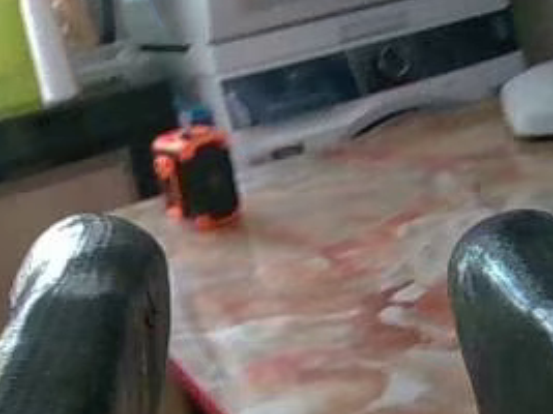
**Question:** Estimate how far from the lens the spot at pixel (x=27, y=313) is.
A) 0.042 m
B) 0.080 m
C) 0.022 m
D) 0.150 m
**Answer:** B)

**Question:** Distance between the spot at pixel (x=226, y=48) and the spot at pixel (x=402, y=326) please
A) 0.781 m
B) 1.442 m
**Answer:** A)

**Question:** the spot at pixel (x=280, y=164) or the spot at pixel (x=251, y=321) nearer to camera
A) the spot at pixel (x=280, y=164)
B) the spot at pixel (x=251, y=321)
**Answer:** B)

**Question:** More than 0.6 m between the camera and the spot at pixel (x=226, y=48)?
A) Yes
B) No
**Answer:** A)

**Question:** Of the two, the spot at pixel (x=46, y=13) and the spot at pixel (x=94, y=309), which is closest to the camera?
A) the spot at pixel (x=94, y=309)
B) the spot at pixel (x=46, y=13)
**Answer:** A)

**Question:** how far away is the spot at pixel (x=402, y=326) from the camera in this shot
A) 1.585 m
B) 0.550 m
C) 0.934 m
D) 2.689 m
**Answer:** B)

